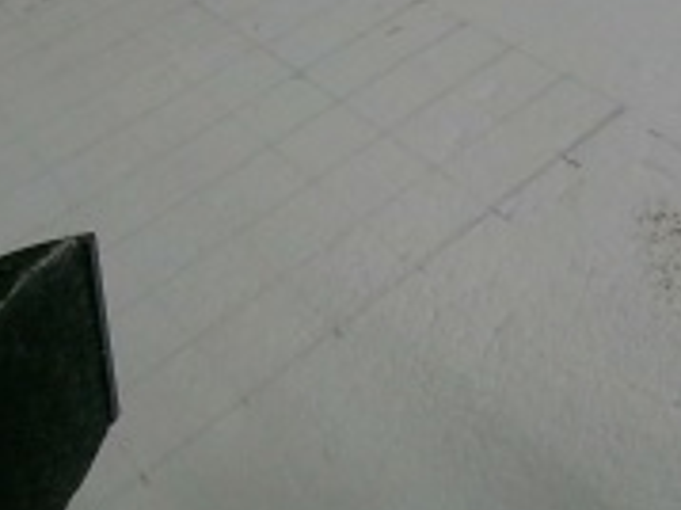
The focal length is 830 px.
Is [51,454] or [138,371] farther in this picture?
[138,371]

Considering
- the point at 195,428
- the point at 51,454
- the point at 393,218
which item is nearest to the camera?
the point at 51,454

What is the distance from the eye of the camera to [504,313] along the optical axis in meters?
0.172

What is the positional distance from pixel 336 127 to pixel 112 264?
67 millimetres

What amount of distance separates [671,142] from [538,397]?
7.9 cm

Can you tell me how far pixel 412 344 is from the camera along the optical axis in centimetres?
17.2

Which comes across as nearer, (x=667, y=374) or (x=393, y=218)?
(x=667, y=374)

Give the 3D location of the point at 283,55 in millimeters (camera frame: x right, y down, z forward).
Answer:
(-17, -60, 247)

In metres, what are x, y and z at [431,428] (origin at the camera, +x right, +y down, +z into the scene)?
(0.018, 0.033, 0.158)

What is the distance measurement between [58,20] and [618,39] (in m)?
0.181

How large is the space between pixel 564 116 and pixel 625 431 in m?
0.090

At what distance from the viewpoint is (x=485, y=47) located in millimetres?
232

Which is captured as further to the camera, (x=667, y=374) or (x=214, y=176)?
(x=214, y=176)

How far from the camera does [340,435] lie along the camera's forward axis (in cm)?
16.1

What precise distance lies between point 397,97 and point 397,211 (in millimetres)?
43

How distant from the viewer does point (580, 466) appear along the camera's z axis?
0.486 feet

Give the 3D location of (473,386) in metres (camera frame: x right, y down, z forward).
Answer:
(0.026, 0.026, 0.162)

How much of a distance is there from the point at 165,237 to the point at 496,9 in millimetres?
119

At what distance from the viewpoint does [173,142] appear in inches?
8.97

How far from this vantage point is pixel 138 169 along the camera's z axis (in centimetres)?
22.3

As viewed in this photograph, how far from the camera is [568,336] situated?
16.6cm

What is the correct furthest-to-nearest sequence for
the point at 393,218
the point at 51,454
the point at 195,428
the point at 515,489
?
the point at 393,218
the point at 195,428
the point at 515,489
the point at 51,454

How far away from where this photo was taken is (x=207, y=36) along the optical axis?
0.851 ft
